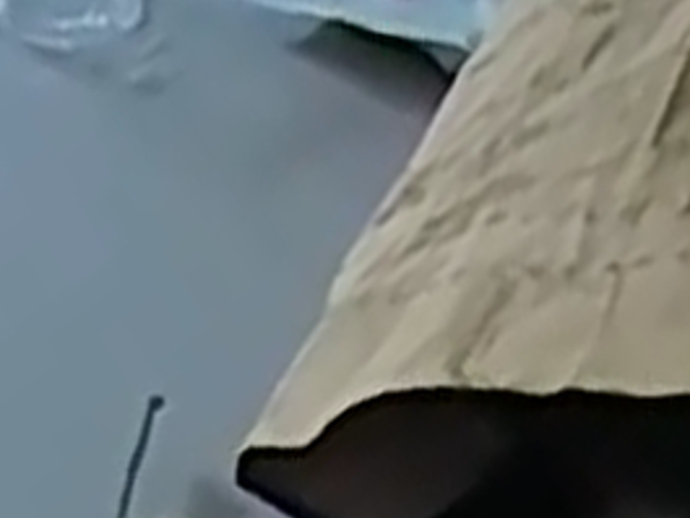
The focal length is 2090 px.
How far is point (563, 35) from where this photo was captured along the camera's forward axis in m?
0.452

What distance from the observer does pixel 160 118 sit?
54.1 centimetres

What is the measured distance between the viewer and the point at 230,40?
21.97 inches

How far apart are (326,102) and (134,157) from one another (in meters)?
0.055

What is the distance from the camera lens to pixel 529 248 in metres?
0.410

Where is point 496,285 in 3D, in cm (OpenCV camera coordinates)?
(2.9, 0.5, 40.5)

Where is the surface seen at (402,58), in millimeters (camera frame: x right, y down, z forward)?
(15, -54, 563)

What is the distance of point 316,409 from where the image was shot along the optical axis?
0.418m

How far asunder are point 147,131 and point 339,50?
0.192ft

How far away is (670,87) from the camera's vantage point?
1.413ft

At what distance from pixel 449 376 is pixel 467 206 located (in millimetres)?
48

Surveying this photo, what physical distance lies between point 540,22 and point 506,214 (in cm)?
6.0

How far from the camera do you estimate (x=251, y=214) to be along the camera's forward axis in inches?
21.47

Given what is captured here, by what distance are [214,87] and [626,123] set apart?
154 mm

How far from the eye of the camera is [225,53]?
55.4cm

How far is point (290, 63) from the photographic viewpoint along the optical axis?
560 millimetres

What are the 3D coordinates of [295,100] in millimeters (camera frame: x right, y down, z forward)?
(-13, -42, 555)
